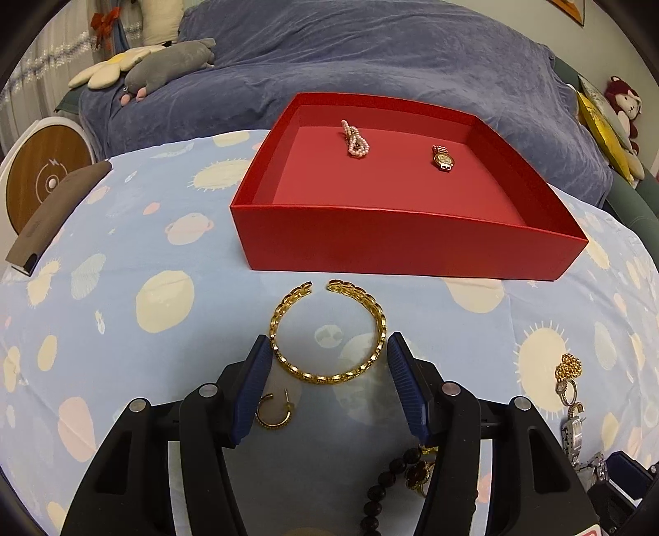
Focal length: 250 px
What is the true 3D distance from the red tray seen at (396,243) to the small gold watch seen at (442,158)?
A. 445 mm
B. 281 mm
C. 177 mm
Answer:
C. 177 mm
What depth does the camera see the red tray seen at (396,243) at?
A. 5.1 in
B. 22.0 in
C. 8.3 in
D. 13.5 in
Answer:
A. 5.1 in
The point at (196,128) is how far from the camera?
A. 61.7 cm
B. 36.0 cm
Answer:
A. 61.7 cm
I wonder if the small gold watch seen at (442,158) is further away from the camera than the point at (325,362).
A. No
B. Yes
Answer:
B. Yes
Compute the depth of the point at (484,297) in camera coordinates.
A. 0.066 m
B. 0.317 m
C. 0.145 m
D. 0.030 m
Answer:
C. 0.145 m
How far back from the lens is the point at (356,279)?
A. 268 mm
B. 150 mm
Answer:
B. 150 mm
